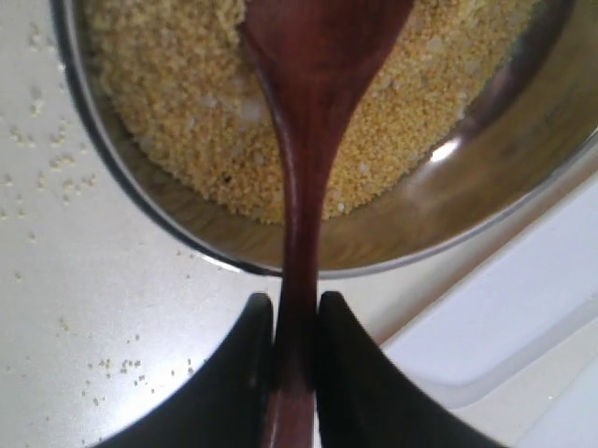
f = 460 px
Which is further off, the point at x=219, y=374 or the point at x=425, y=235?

The point at x=425, y=235, it's more distant.

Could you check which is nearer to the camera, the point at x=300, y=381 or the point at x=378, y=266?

Closer: the point at x=300, y=381

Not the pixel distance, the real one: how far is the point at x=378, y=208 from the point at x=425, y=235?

Close to 1.7cm.

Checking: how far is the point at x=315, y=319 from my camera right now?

Roughly 10.4cm.

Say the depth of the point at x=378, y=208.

It's 14.7cm away.

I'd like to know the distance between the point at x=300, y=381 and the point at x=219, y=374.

My estimate is 3.0cm.

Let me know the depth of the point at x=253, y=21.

Estimated at 9.5cm.

